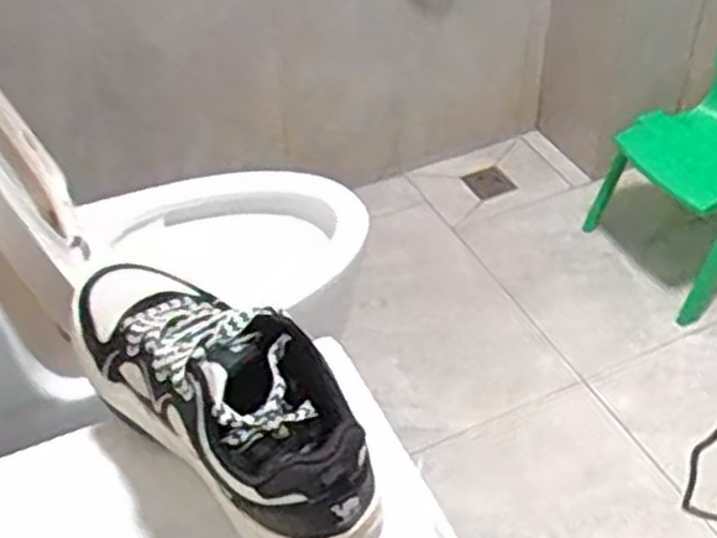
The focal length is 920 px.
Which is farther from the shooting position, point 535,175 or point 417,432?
point 535,175

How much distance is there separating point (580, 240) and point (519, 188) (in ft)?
0.683

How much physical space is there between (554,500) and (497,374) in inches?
10.67

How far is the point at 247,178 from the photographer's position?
4.707ft

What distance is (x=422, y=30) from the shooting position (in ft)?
5.872

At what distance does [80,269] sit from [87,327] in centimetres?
71.3

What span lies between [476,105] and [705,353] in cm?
72.4

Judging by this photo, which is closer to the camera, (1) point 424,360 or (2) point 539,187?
(1) point 424,360

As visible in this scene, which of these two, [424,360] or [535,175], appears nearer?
[424,360]

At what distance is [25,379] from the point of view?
3.564 ft

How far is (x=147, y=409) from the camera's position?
0.594 metres

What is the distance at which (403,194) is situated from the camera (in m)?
1.964

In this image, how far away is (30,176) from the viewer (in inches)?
50.14

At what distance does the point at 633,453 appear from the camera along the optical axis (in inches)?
59.38

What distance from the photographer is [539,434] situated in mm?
1564

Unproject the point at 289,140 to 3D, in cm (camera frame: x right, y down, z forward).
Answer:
(-12.8, -24.2, 174.0)

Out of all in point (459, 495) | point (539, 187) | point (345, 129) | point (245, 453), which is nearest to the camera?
point (245, 453)

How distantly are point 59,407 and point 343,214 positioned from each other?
0.481 metres

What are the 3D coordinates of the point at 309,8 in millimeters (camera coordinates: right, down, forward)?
(-81, -438, 1551)

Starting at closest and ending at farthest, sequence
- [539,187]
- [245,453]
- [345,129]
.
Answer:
1. [245,453]
2. [345,129]
3. [539,187]

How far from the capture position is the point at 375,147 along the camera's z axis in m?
1.908

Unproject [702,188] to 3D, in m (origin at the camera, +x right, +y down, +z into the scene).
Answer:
(0.607, -0.142, 1.598)

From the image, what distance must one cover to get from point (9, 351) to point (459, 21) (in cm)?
115.6
